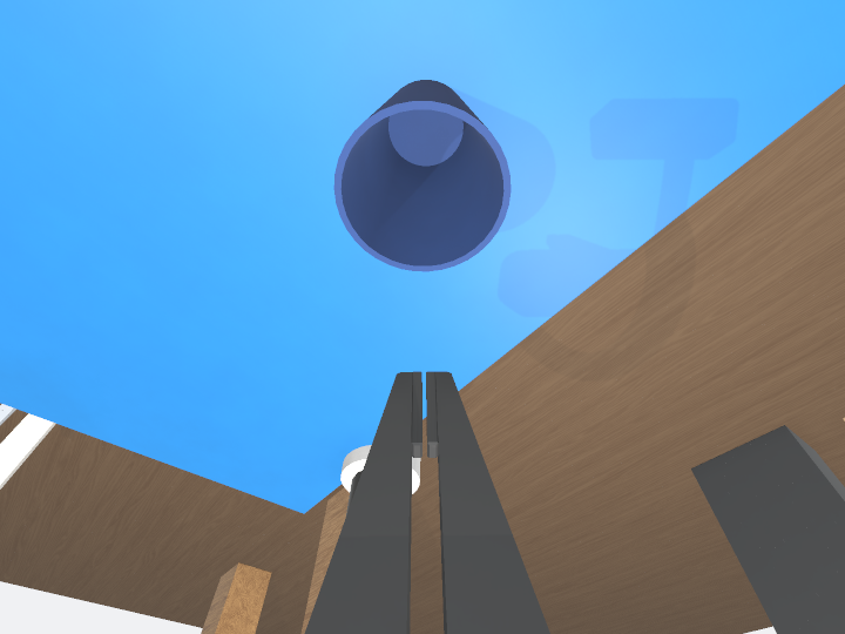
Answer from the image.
Query: Horizontal alignment with the point at <283, 295> requires moving which way, left or right?
Result: Left.
Query: Relative to where the hand is now, is the point at <275, 31> left or right?
Result: Left.
Query: Tell me whether the point at <33, 68> sits left of the fingers. Return a boolean.
Result: True
Query: 9cm forward along the gripper axis — would that still leave it short of the cup near <423, 181>? Return a boolean.
Result: True
